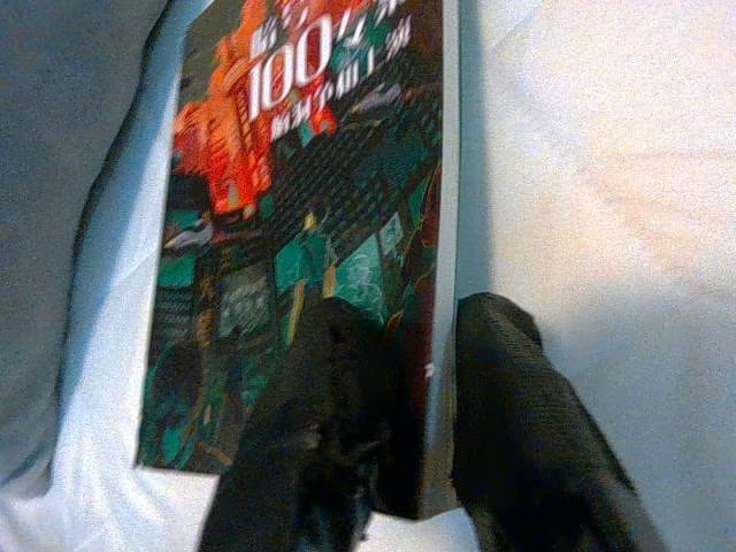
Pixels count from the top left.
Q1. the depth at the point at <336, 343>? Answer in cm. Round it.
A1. about 8 cm

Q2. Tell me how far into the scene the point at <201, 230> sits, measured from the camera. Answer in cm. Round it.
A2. about 19 cm

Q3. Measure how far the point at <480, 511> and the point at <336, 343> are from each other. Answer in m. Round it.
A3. about 0.03 m

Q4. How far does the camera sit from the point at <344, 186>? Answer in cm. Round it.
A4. about 13 cm

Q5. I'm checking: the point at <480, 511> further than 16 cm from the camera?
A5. no

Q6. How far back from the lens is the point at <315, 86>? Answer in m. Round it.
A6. about 0.15 m

